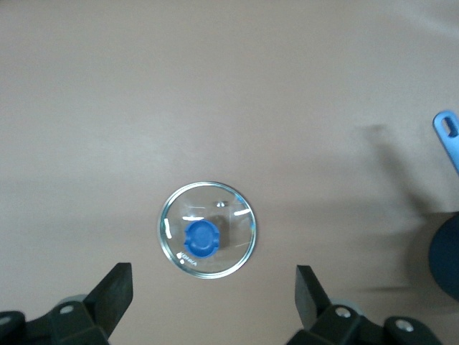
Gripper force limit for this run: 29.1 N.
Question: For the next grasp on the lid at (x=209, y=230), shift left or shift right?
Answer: left

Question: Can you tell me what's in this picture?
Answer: Two black gripper fingers hover over a plain, pale surface with a clear lid with a blue knob on it, while part of a dark blue item and a light blue handle show at the right edge.

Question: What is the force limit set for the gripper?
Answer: 29.1 N

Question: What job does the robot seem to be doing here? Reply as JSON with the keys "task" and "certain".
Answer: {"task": "possibly reaching for an item on the table, with nothing held yet", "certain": false}

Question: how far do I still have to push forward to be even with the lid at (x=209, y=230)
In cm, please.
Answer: 27 centimetres

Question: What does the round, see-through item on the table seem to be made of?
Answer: It looks like clear glass with a shiny metal rim and a blue knob that is probably plastic.

